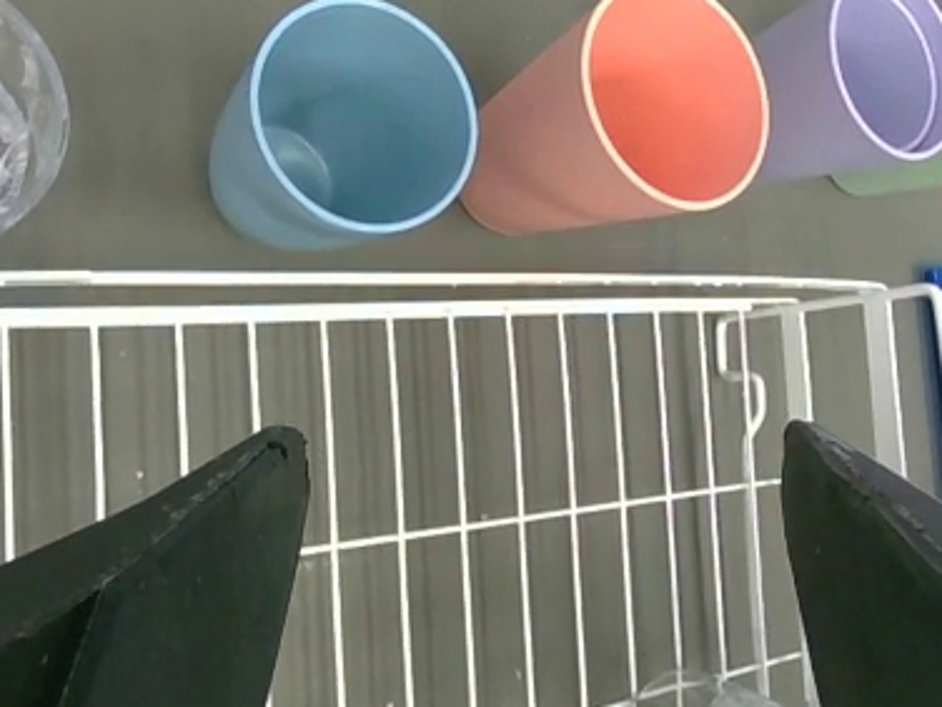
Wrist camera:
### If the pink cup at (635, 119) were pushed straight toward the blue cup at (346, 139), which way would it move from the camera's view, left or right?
left

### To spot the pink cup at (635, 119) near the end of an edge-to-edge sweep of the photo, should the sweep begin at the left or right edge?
left

